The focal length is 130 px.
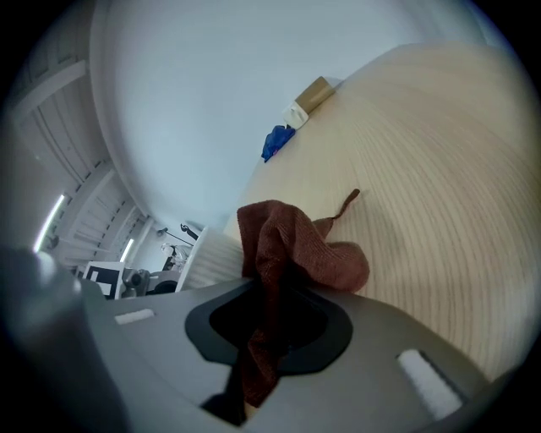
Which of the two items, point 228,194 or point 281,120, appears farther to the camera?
point 228,194

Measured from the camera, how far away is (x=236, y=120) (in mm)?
661

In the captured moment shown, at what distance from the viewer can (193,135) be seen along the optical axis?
2.599ft

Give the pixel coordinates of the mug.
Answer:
(212, 258)

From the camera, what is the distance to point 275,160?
0.461 metres

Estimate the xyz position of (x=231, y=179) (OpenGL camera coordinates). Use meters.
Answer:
(-0.389, 0.328, -1.154)

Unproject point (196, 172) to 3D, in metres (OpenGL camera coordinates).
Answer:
(-0.770, 0.430, -1.151)

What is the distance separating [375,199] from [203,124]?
3.375 ft

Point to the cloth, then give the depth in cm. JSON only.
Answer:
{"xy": [287, 246], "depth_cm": 9.7}

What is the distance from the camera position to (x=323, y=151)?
218mm

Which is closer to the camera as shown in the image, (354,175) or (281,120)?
(354,175)

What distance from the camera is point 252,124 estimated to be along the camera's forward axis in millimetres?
672

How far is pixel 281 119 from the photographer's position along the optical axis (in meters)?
0.609

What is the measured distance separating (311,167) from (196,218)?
2.581 metres

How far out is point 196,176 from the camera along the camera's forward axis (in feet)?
3.950

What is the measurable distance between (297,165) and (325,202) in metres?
0.159

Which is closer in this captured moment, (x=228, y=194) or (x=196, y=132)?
(x=196, y=132)

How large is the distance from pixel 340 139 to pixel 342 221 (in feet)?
0.557

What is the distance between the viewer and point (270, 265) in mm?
92
